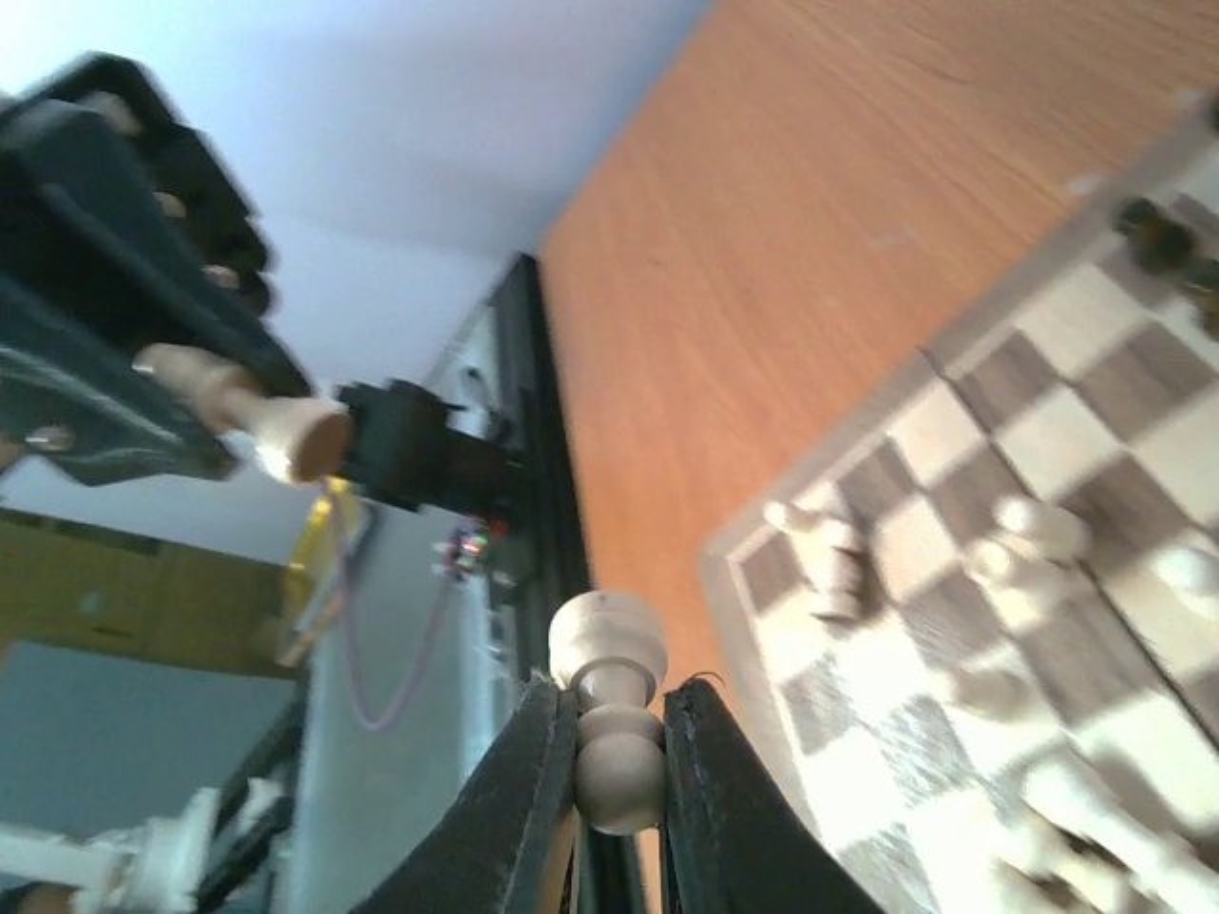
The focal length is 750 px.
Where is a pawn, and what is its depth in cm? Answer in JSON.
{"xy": [301, 437], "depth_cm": 13.0}
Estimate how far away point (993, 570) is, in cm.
20.7
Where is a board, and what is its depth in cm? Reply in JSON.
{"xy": [1069, 395], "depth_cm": 23.6}
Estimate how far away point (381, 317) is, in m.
0.845
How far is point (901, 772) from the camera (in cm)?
24.1
